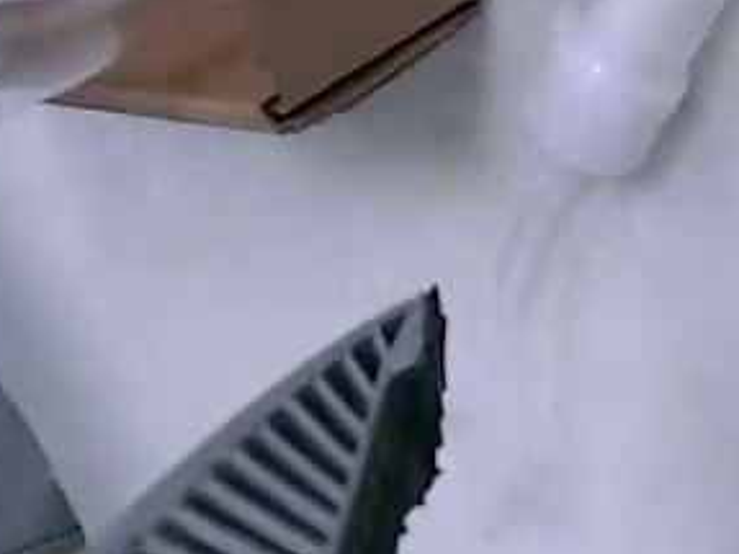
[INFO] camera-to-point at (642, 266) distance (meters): 0.21
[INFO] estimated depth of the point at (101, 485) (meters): 0.46
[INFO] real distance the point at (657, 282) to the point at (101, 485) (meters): 0.30
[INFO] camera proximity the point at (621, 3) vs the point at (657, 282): point at (621, 3)
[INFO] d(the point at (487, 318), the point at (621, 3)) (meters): 0.09
